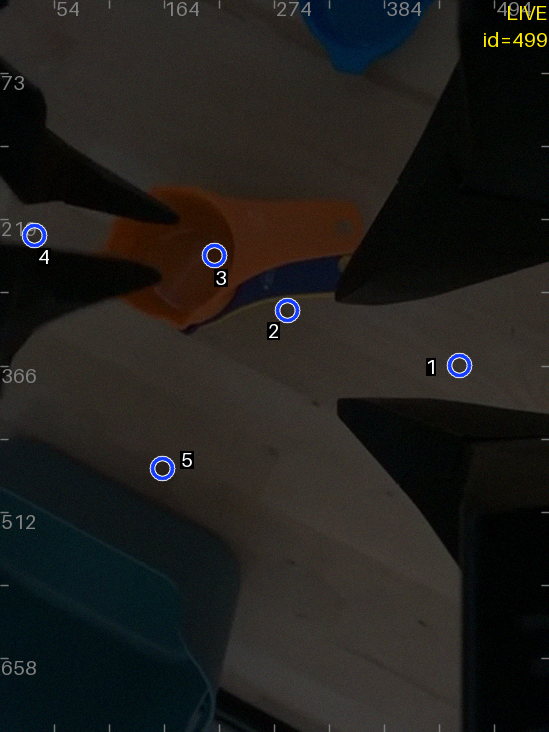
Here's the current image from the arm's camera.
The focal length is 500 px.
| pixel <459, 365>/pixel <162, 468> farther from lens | pixel <162, 468> |
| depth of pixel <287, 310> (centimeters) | 32.7 |
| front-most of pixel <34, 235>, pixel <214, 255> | pixel <214, 255> |
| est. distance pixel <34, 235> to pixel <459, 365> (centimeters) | 30.5 |
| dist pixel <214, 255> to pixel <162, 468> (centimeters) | 18.3 |
